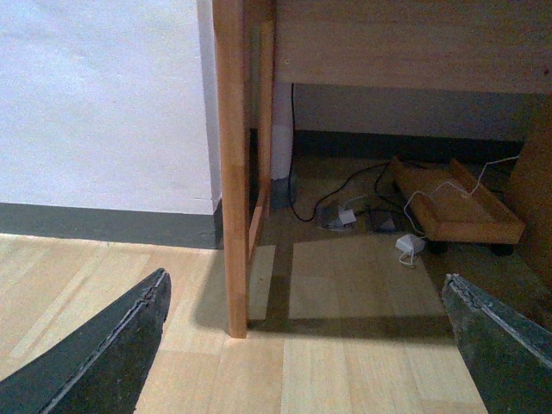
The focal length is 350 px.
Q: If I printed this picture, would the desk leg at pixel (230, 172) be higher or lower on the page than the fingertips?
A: higher
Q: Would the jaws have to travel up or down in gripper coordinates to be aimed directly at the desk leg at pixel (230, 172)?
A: down
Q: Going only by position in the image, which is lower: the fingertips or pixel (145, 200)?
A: the fingertips
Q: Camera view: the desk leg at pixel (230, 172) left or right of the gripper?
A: left
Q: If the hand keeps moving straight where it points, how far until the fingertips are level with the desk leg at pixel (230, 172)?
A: about 36.8 centimeters
